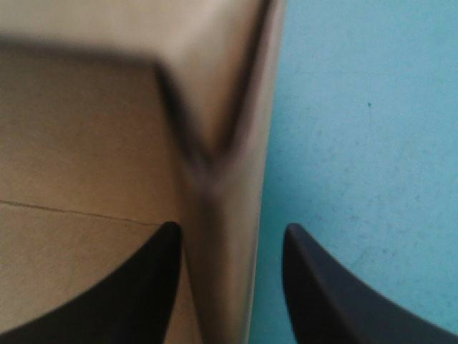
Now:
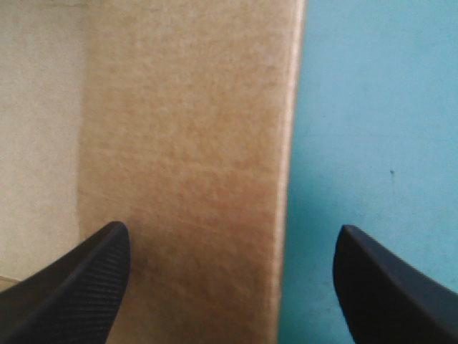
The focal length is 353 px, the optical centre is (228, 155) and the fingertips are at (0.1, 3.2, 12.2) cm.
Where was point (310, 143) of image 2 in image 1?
[300, 79]
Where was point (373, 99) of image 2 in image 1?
[355, 41]
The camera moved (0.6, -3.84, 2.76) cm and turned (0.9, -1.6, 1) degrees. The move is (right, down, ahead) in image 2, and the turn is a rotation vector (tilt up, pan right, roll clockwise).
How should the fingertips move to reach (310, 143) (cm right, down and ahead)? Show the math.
In image 1: (300, 79)
Lens distortion: small
Corrected for the turn = (300, 79) rotated by (-0.9, 1.6, -1) degrees = (309, 83)
Parallax in y = 83 - 143 = -60 px
Pixels from centre = 83 - 155 = -72 px
Depth = (focal length * move down - pixels from centre * move ahead) / parallax = (353 * (-3.84) - (-72) * 2.76) / (-60) = (-1355.52 - (-198.72)) / (-60) = -1156.8 / (-60) = 19.3 cm
Right of the camera = (x - centre x) * depth / focal length = (310 - 228) * 19.3 / 353 = 4.5 cm
Down from the camera = (y - centre y) * depth / focal length = (143 - 155) * 19.3 / 353 = -0.7 cm
Offset = (right, down, depth) - fingertips = (4.5, -0.7, 19.3) - (0.1, 3.2, 12.2) = (4.4, -3.9, 7.1) cm
Between the fingers? no
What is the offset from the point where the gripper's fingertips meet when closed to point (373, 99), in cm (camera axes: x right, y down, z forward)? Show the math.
In image 1: (355, 41)
Lens distortion: small
Corrected for the turn = (355, 41) rotated by (-0.9, 1.6, -1) degrees = (364, 44)
Parallax in y = 44 - 99 = -55 px
Pixels from centre = 44 - 155 = -111 px
Depth = (focal length * move down - pixels from centre * move ahead) / parallax = (353 * (-3.84) - (-111) * 2.76) / (-55) = (-1355.52 - (-306.36)) / (-55) = -1049.16 / (-55) = 19.1 cm
Right of the camera = (x - centre x) * depth / focal length = (373 - 228) * 19.1 / 353 = 7.8 cm
Down from the camera = (y - centre y) * depth / focal length = (99 - 155) * 19.1 / 353 = -3.0 cm
Offset = (right, down, depth) - fingertips = (7.8, -3.0, 19.1) - (0.1, 3.2, 12.2) = (7.7, -6.2, 6.9) cm
Between the fingers? no
